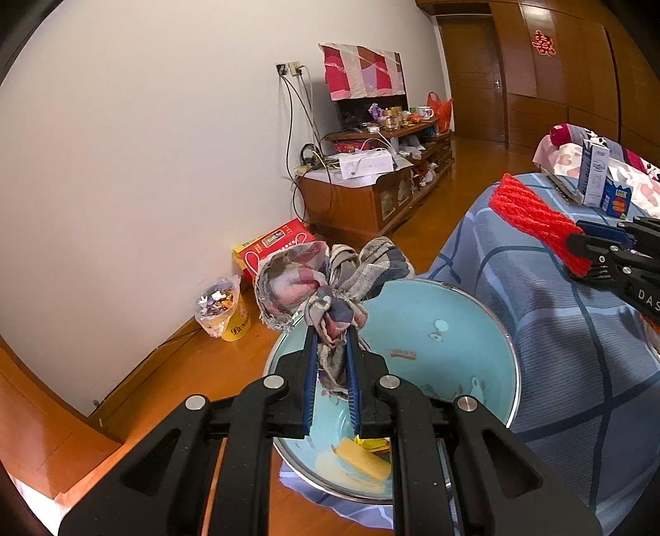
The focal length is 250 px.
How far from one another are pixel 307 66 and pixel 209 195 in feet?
3.164

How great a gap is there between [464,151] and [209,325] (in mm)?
3196

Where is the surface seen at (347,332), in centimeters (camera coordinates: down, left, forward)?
(2.8, -0.8, 11.7)

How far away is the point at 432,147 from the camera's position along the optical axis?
61.33 inches

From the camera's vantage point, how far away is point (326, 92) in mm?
1309

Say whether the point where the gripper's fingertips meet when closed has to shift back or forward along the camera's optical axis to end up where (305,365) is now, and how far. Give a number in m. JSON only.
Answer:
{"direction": "back", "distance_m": 0.043}

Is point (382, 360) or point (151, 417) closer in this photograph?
point (382, 360)

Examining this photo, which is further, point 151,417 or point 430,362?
point 151,417

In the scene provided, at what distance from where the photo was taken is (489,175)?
1918 mm

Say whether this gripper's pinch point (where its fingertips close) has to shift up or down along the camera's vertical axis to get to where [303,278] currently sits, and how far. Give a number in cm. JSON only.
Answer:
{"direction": "up", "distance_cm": 3.1}

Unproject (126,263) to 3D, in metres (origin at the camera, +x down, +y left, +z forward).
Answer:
(-0.035, 0.842, 0.802)

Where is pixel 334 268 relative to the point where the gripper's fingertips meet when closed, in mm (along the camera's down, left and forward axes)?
(-37, -2, 9)

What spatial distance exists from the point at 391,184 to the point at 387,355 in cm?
108.6

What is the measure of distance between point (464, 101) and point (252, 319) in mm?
4041

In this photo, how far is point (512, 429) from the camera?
133 millimetres

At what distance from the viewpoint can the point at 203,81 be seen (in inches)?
31.16

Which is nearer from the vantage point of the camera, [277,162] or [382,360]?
[382,360]

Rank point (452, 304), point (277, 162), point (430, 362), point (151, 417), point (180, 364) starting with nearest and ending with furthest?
point (452, 304), point (430, 362), point (151, 417), point (180, 364), point (277, 162)

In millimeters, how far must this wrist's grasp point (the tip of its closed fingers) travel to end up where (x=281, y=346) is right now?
110

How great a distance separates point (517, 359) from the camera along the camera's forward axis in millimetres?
161

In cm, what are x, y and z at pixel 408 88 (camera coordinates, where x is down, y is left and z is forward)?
(-189.6, -80.5, 203.7)

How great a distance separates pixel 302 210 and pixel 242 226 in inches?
15.74

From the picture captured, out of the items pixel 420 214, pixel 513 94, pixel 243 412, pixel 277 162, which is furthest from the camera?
pixel 513 94

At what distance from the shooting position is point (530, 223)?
0.494 ft

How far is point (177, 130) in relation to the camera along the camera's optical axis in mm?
805

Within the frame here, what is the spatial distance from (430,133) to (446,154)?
1.073ft

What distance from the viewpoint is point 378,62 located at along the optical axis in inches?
50.54
